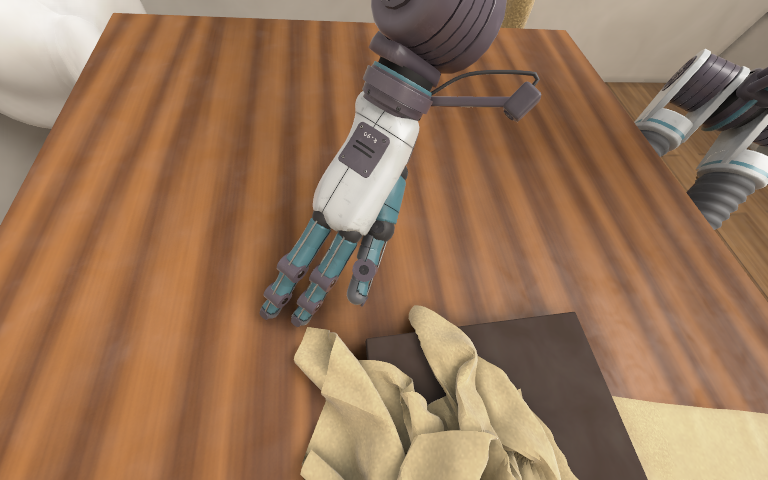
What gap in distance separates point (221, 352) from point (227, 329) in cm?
2.3

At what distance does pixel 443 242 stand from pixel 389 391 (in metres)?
0.189

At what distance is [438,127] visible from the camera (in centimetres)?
46.9

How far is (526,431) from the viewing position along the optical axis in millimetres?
239

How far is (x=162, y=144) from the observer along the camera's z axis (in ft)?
1.303

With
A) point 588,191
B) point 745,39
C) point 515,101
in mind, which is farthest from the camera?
point 745,39

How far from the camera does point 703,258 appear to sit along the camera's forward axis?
0.401m

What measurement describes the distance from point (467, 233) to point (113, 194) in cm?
45.4

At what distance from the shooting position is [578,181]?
0.445 m

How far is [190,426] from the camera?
257mm

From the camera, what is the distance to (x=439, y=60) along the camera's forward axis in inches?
9.40

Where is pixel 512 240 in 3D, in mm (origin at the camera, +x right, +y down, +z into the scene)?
(174, 1, 383)

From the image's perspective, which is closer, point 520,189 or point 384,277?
point 384,277

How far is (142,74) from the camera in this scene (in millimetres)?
456

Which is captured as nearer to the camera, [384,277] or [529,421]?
[529,421]

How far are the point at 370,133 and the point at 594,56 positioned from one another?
2223mm

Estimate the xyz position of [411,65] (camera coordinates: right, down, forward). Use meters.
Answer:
(0.023, -0.143, 0.233)

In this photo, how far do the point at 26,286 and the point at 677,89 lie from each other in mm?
1170

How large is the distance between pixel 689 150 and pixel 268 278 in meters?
2.425

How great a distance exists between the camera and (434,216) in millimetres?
388

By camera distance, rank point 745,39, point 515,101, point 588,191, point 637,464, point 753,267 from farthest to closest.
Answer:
point 745,39 > point 753,267 > point 588,191 > point 637,464 > point 515,101

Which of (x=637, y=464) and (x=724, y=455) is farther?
(x=724, y=455)

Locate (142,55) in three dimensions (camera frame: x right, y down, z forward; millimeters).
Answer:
(-407, -311, 477)
